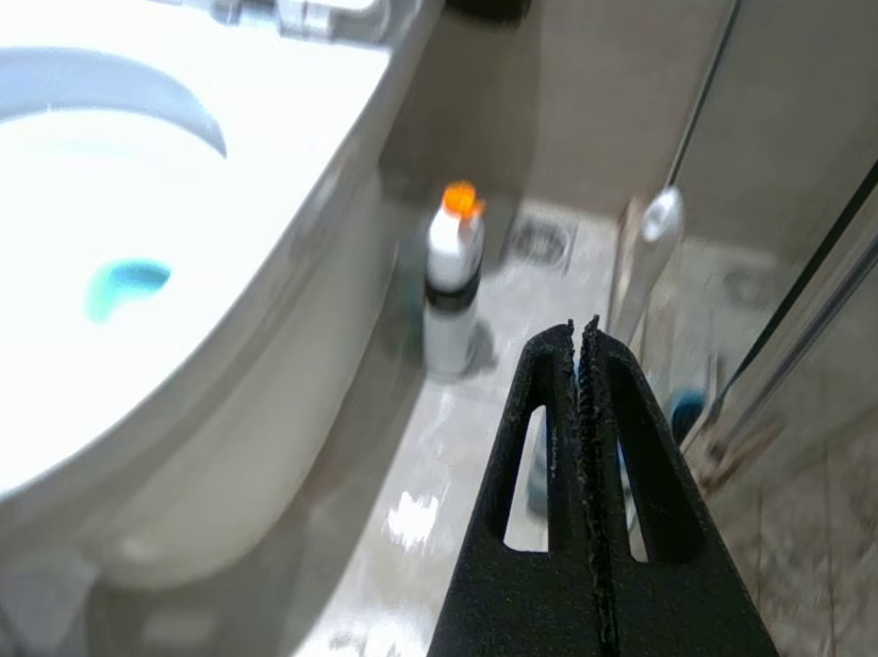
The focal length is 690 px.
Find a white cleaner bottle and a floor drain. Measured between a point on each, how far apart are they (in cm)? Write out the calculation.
White cleaner bottle: pixel (458, 221), depth ≈ 67.0 cm
Floor drain: pixel (539, 237), depth ≈ 103.1 cm
Difference across the image ≈ 11.4 cm
Depth difference = 103.1 - 67.0 = 36.1 cm
Distance = √(difference across the image² + depth difference²) = √(11.4² + 36.1²) = 37.9 cm
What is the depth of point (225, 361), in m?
0.434
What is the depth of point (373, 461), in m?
0.800
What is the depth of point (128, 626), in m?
0.681
